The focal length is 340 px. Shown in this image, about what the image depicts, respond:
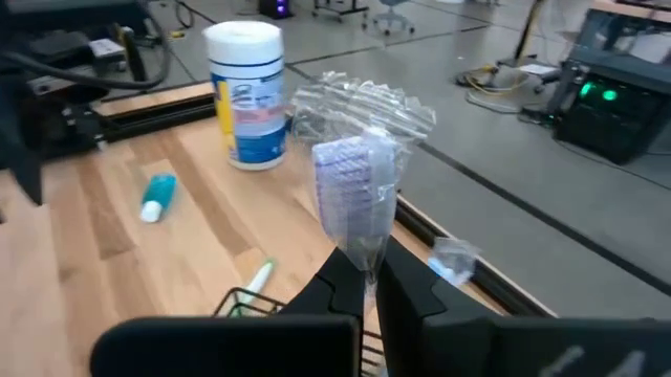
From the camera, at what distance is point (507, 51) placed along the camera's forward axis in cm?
405.5

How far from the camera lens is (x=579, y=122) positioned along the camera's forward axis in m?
2.415

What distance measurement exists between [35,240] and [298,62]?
11.025 feet

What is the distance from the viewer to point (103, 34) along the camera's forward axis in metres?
3.235

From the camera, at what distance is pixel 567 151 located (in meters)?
2.400

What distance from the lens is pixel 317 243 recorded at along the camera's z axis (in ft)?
1.512

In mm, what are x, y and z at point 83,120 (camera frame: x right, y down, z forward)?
(-449, -123, 601)

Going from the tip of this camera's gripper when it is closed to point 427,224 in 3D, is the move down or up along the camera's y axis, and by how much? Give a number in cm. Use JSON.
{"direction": "down", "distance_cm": 3.0}

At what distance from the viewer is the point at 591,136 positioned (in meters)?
2.381

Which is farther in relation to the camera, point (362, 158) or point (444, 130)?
point (444, 130)

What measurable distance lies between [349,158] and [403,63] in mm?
3869

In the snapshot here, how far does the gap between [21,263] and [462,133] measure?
2553mm

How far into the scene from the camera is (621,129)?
2.238 metres

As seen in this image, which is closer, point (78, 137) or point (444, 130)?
point (78, 137)

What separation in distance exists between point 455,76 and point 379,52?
37.29 inches

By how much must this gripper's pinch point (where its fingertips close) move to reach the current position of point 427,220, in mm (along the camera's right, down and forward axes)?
(117, 24, 369)

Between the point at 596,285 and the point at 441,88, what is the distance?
85.24 inches

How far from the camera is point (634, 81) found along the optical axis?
6.948 ft

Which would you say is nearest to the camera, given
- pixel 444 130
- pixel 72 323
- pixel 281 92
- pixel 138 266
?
pixel 72 323

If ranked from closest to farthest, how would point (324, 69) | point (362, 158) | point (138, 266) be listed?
point (362, 158) < point (138, 266) < point (324, 69)

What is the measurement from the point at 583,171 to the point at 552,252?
91.4 cm

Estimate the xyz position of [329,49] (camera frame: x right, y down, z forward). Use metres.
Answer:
(-0.069, -1.581, 3.834)

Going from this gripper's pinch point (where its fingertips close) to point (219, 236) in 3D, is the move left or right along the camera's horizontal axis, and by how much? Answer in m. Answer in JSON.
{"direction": "left", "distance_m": 0.167}

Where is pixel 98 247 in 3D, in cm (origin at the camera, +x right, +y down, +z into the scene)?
(-30.5, 7.4, 43.4)

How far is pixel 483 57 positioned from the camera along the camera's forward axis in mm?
3911

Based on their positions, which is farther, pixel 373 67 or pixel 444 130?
pixel 373 67

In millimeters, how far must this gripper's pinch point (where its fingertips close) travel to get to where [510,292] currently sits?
360
